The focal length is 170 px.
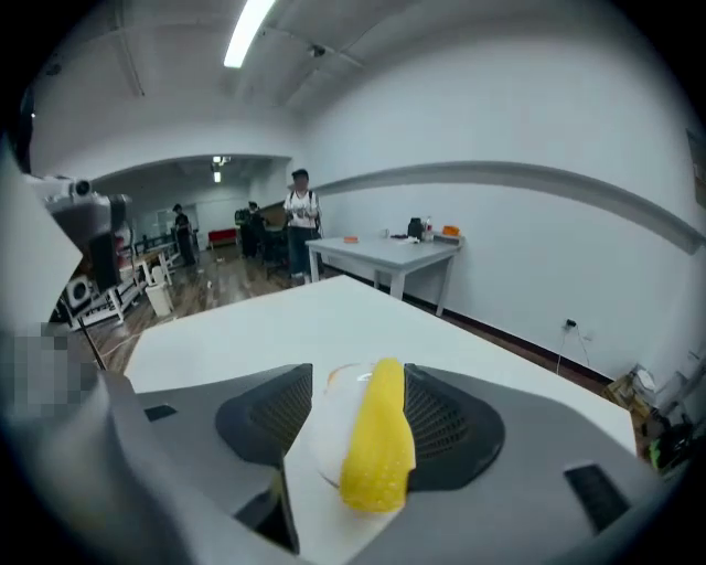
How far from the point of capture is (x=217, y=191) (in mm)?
4567

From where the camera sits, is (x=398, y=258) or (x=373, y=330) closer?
(x=373, y=330)

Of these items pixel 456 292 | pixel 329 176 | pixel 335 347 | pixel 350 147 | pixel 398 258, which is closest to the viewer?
pixel 335 347

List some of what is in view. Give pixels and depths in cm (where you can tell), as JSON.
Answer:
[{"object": "small pale plate", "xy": [327, 433], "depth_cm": 14.9}, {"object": "person", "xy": [299, 209], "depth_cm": 182.1}, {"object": "corn cob", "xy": [378, 441]}]

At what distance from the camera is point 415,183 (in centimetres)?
151.1

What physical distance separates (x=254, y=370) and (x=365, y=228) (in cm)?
212.8

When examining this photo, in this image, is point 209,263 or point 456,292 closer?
point 456,292

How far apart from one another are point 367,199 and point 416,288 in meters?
1.262

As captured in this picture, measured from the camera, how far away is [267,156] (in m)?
2.347

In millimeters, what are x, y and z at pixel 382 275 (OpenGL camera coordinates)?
(373, 78, -2189)

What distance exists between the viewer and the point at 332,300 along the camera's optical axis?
431 millimetres

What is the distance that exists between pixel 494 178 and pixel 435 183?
54.2 cm

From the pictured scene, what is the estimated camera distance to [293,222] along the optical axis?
191.2cm

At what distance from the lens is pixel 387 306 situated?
40.5cm

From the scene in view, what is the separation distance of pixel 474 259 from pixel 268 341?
5.433ft

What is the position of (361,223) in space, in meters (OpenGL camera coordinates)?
(0.096, 0.780, -2.179)

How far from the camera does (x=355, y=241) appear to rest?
4.476ft

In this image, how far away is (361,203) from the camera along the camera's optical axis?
2.088 meters
